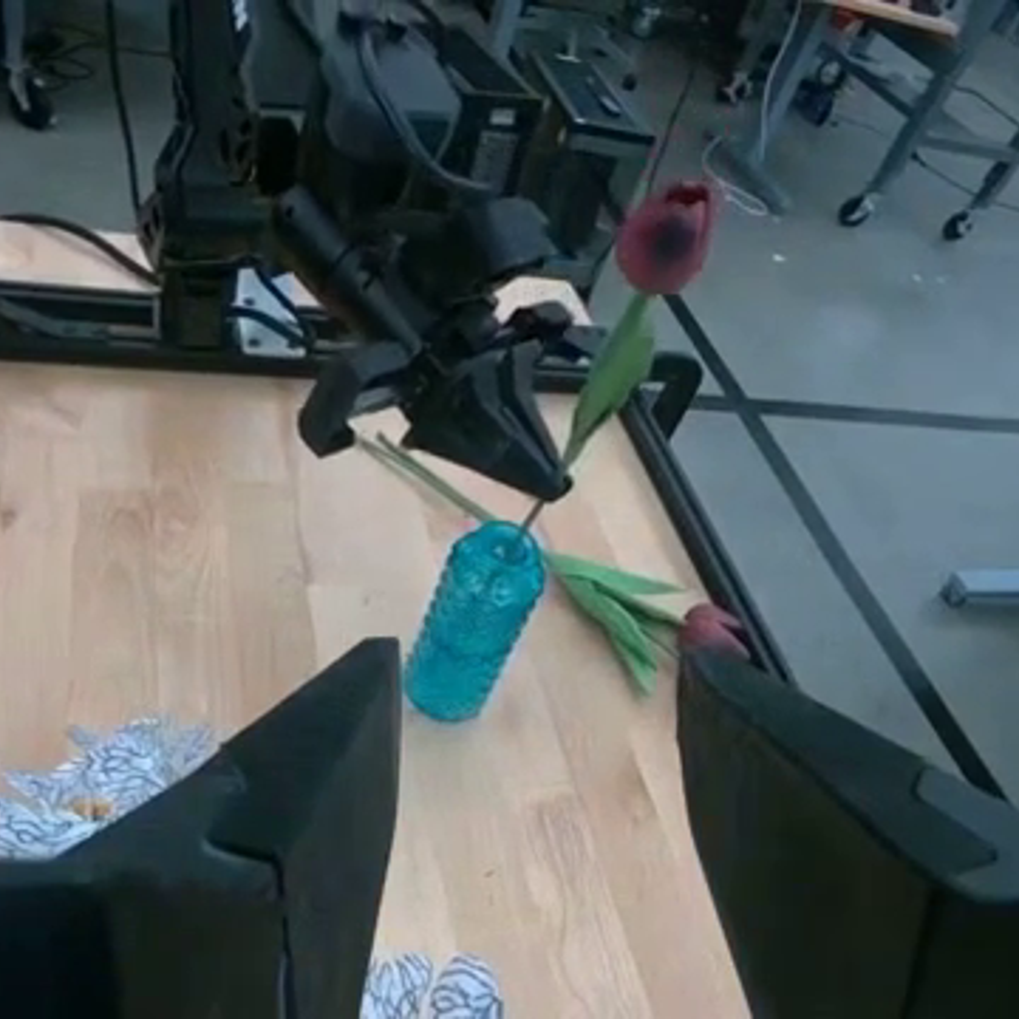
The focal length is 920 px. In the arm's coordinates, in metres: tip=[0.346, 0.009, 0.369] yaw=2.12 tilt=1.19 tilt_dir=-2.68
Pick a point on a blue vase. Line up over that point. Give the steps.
Blue vase: pixel (471, 615)
Going straight down, the gripper lands: below the image
Offset right in the image: about 0.053 m
Offset up in the image: about 0.254 m
Image right, in the arm's axes = (cos(yaw), sin(yaw)) = (cos(2.12), sin(2.12)) = (-0.522, 0.853)
Image up, in the arm's axes = (-sin(yaw), cos(yaw)) = (-0.853, -0.522)
Move = offset right * image right + offset up * image up = 0.053 * (-0.522, 0.853) + 0.254 * (-0.853, -0.522) = (-0.244, -0.087) m
New position = tip + move = (0.346, 0.009) + (-0.244, -0.087) = (0.102, -0.078) m
Distance to move = sqrt((-0.244)^2 + (-0.087)^2) = 0.259 m
Lined up to begin with (within 0.02 m)? 0.259 >= 0.02, so no
